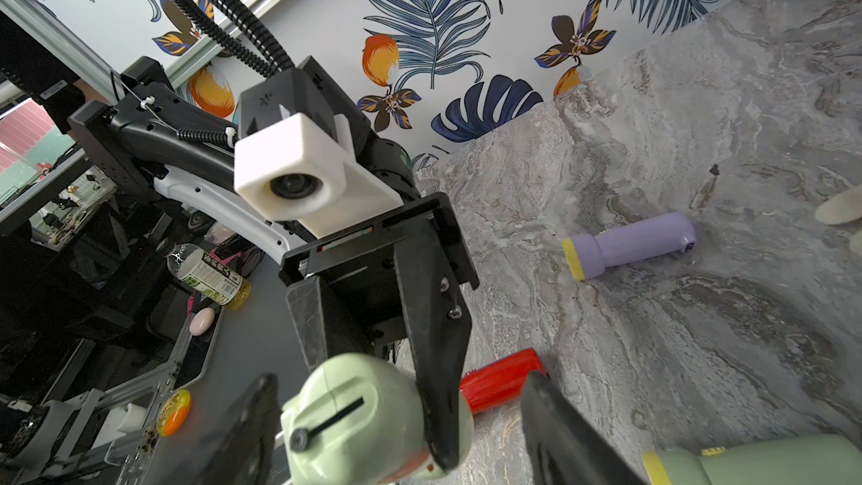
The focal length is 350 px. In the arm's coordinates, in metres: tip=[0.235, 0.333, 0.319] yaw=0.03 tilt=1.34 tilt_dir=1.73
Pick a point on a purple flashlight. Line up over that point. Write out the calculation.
Purple flashlight: at (662, 235)
Where the gripper would land: (457, 435)
Gap right in the picture ~ 0.154 m
Gap up in the picture ~ 0.206 m
Picture right, in the arm's axes = (cos(yaw), sin(yaw)) = (cos(0.03), sin(0.03)) = (1.000, 0.030)
Picture up, in the arm's axes = (-sin(yaw), cos(yaw)) = (-0.030, 1.000)
Move = gap right * picture right + gap up * picture up = 0.154 * (1.000, 0.030) + 0.206 * (-0.030, 1.000) = (0.148, 0.211) m
Target = tip + move = (0.235, 0.333) + (0.148, 0.211) = (0.383, 0.544) m
Distance to move = sqrt(0.148**2 + 0.211**2) = 0.258 m
Lined up already (within 0.02 m)? 0.258 >= 0.02, so no
